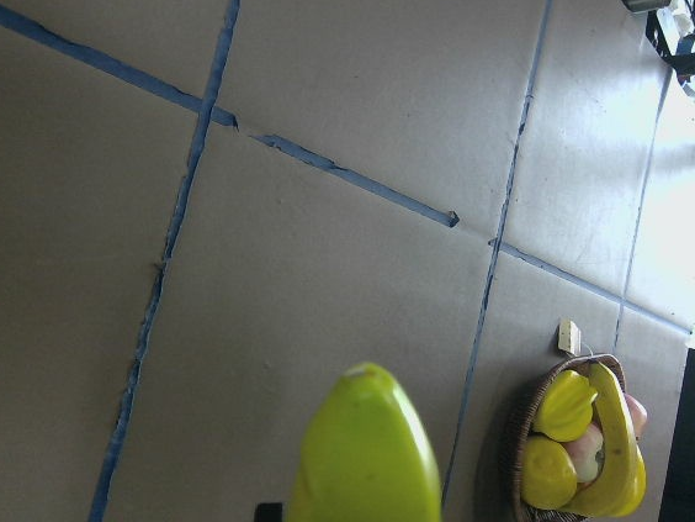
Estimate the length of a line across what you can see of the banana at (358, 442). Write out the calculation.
Real span ≈ 3.0 cm
Edge pixels: (303, 442), (428, 442)
Span in the image = 428 − 303 = 125 px
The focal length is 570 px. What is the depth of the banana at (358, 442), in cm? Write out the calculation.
Distance from the camera = focal length × real span ÷ span in the image = 570 × 3.0 ÷ 125 = 13.7 cm
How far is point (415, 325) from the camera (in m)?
0.56
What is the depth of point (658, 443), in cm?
108.1
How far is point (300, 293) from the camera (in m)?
0.45
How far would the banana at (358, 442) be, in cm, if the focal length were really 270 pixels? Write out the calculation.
Distance from the camera = focal length × real span ÷ span in the image = 270 × 3.0 ÷ 125 = 6.5 cm
